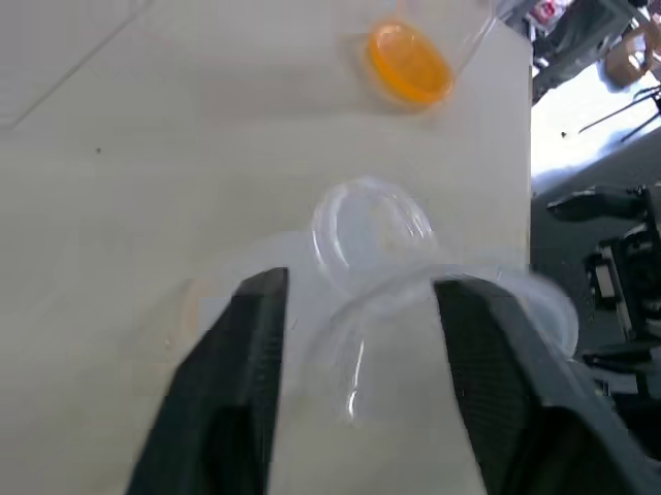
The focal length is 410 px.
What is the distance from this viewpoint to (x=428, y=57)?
14.61 inches

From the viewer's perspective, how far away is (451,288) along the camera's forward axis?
89mm

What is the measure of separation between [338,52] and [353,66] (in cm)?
1.7

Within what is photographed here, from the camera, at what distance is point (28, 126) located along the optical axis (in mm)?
204

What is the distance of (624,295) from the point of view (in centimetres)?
24.1

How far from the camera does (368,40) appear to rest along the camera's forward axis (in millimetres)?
358

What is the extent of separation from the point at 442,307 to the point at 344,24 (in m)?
0.333

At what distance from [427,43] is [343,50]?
10.0 cm

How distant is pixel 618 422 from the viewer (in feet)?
0.205

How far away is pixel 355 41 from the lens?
0.350 meters

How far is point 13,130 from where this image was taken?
0.656ft

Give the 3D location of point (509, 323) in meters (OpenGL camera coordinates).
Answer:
(0.031, -0.013, -0.069)

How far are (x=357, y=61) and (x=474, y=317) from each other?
0.318 meters

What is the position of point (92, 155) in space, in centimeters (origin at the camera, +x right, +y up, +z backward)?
(-12.6, 5.0, -21.2)

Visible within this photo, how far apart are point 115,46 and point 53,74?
0.041 meters

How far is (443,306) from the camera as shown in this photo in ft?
0.310

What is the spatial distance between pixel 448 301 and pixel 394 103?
287mm

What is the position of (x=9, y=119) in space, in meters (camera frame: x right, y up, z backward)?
(-0.161, 0.066, -0.201)
